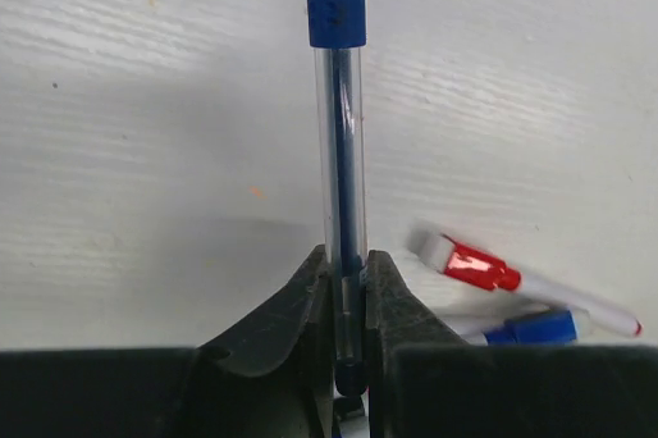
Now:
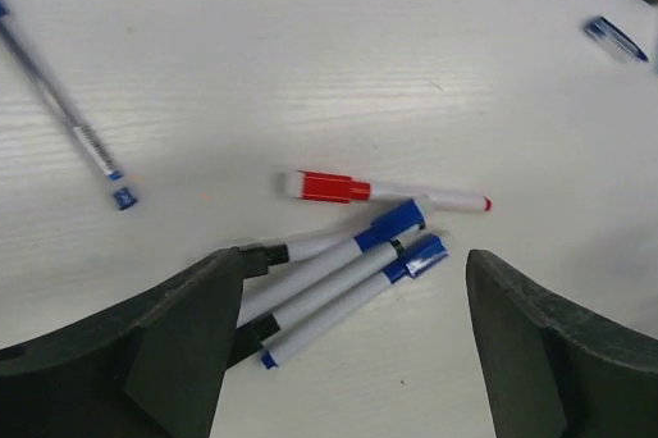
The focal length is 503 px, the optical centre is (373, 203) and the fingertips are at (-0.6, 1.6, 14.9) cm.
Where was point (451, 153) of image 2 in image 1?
[618, 258]
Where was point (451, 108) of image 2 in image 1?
[634, 202]
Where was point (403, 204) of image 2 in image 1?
[555, 312]
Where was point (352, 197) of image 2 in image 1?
[498, 285]
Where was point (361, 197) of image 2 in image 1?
[507, 287]
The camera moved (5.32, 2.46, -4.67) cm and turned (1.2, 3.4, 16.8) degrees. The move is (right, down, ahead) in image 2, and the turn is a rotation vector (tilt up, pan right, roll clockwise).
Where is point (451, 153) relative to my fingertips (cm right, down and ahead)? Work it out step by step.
Match in image 1: (618, 258)
Lens distortion: small
Without the rotation = (618, 258) rotated by (-1.2, -3.4, -16.8) degrees = (589, 200)
Shift in x = 589 - 451 = 138 px
Pixels from centre = 589 - 373 = 216 px
Depth = (focal length * move right - pixels from centre * move ahead) / shift = (503 * 5.32 - 216 * (-4.67)) / 138 = (2675.96 - (-1008.72)) / 138 = 3684.68 / 138 = 26.7 cm
Right of the camera = (x - centre x) * depth / focal length = (451 - 373) * 26.7 / 503 = 4.1 cm
Down from the camera = (y - centre y) * depth / focal length = (153 - 203) * 26.7 / 503 = -2.7 cm
Offset = (right, down, depth) - fingertips = (4.1, -2.7, 26.7) - (-0.6, 1.6, 14.9) = (4.7, -4.3, 11.8) cm
Between the fingers? no
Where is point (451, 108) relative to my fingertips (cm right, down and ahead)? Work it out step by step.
Match in image 1: (634, 202)
Lens distortion: small
Without the rotation = (634, 202) rotated by (-1.2, -3.4, -16.8) degrees = (588, 143)
Shift in x = 588 - 451 = 137 px
Pixels from centre = 588 - 373 = 215 px
Depth = (focal length * move right - pixels from centre * move ahead) / shift = (503 * 5.32 - 215 * (-4.67)) / 137 = (2675.96 - (-1004.05)) / 137 = 3680.01 / 137 = 26.9 cm
Right of the camera = (x - centre x) * depth / focal length = (451 - 373) * 26.9 / 503 = 4.2 cm
Down from the camera = (y - centre y) * depth / focal length = (108 - 203) * 26.9 / 503 = -5.1 cm
Offset = (right, down, depth) - fingertips = (4.2, -5.1, 26.9) - (-0.6, 1.6, 14.9) = (4.8, -6.7, 12.0) cm
Between the fingers? no
